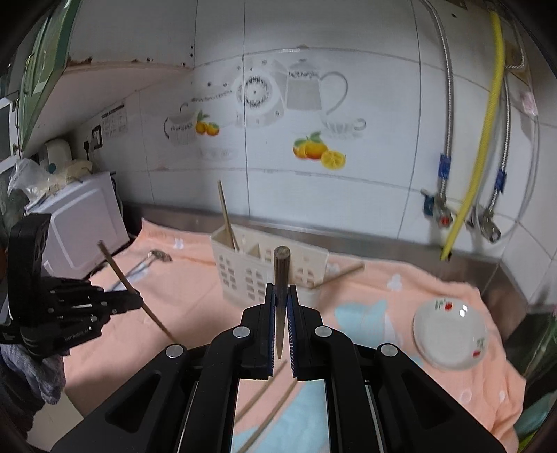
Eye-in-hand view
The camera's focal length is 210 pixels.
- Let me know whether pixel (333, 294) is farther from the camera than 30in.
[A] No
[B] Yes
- [A]
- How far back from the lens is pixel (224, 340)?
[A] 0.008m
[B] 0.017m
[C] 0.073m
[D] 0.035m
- [C]
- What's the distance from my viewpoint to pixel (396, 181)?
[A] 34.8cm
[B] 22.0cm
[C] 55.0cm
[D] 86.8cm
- [A]
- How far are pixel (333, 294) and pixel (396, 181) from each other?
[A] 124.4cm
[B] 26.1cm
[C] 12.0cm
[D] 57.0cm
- [B]
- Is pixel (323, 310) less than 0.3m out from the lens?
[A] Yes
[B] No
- [B]
